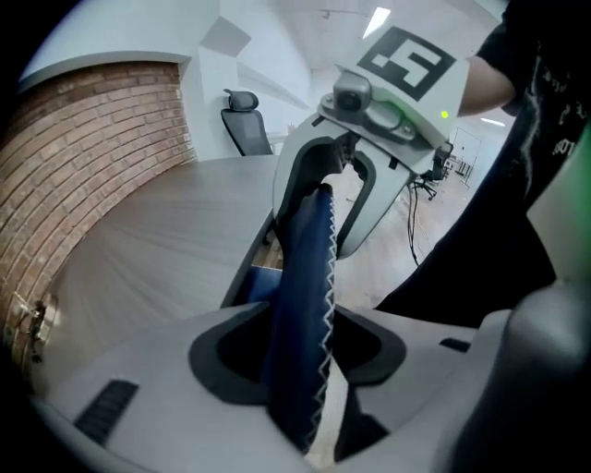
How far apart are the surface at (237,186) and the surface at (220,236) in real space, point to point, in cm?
18.4 cm.
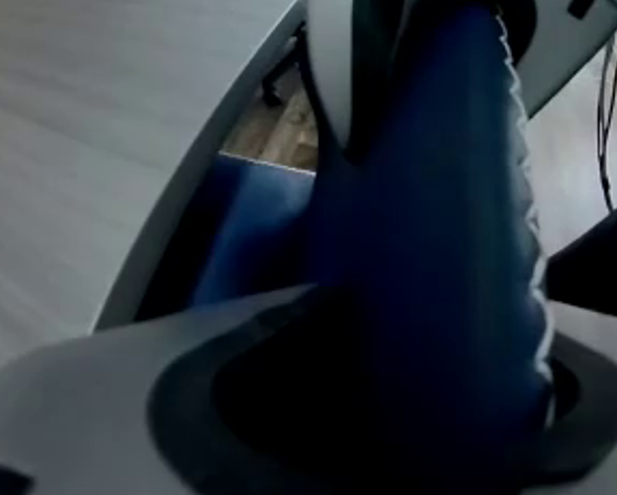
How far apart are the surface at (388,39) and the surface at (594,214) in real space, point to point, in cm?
119.1 cm.
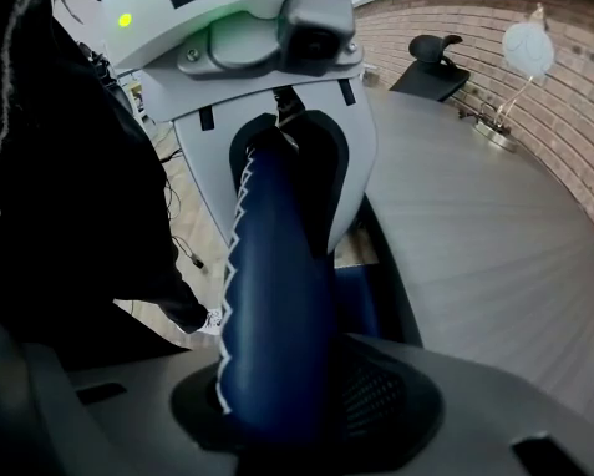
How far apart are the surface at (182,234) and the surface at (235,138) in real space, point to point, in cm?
126.3 cm.
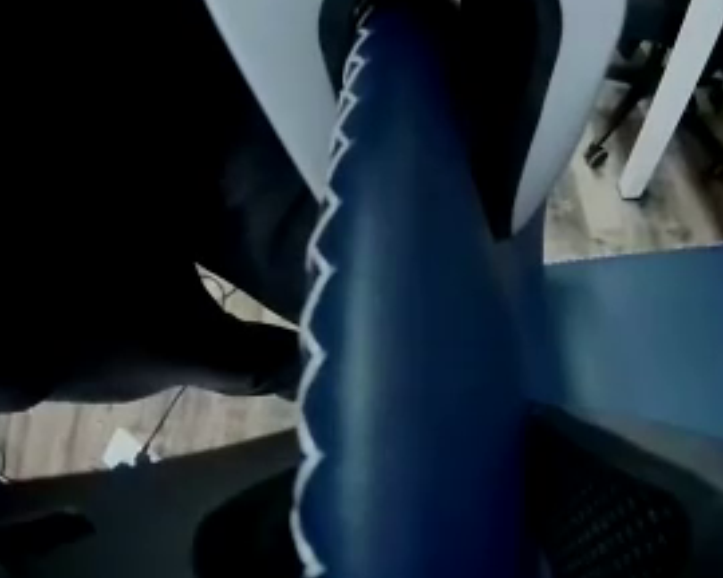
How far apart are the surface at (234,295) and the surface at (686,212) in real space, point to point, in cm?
118.9 cm.
